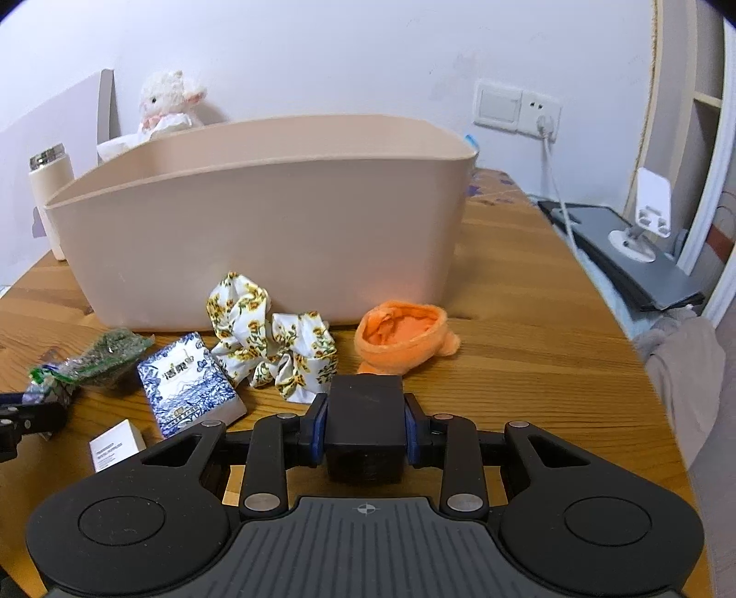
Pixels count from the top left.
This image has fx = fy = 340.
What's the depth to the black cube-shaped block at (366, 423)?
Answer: 115 mm
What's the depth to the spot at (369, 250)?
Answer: 182 mm
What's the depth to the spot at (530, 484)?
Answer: 60 mm
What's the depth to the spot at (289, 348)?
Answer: 170 mm
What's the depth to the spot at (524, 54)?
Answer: 430 mm
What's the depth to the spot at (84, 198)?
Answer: 132 mm
